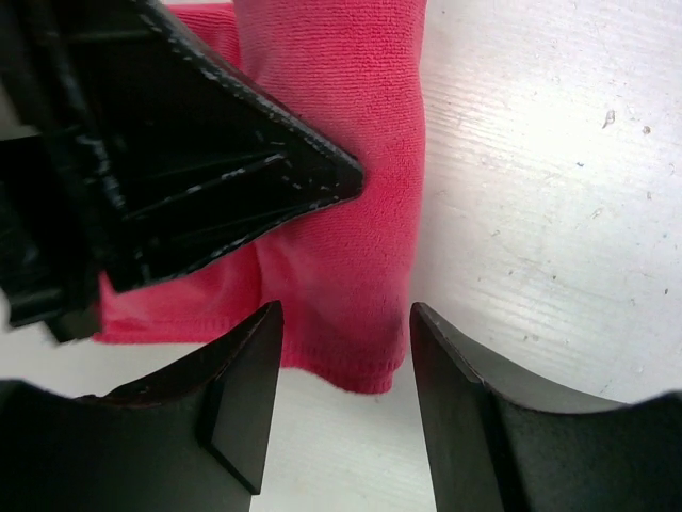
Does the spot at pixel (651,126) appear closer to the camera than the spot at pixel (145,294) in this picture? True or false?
True.

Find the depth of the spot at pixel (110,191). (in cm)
I'd estimate 9.1 cm.

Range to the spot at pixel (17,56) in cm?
About 6.8 cm.

